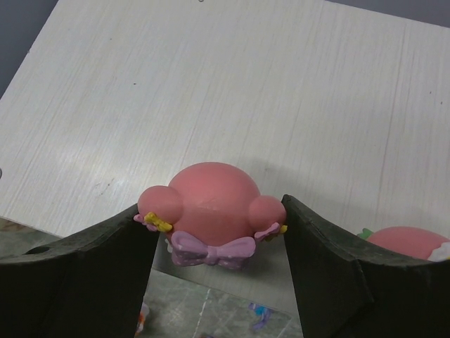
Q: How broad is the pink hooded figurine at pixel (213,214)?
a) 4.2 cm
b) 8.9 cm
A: a) 4.2 cm
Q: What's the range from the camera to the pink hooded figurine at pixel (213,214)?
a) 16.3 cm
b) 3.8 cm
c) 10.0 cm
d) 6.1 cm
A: c) 10.0 cm
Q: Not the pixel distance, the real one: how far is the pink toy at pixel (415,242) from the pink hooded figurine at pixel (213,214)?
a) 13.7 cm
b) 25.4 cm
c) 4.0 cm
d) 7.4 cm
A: d) 7.4 cm
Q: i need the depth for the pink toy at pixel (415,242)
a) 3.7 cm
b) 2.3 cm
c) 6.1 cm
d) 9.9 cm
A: d) 9.9 cm
